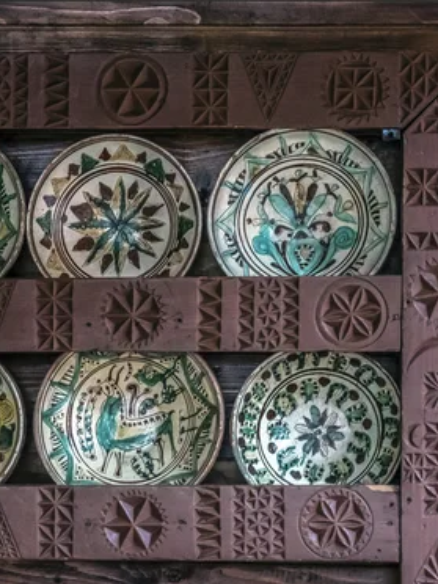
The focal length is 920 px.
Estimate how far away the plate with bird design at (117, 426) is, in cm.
145.0
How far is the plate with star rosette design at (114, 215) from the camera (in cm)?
145.1
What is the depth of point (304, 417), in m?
1.441
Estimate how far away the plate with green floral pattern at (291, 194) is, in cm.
144.6
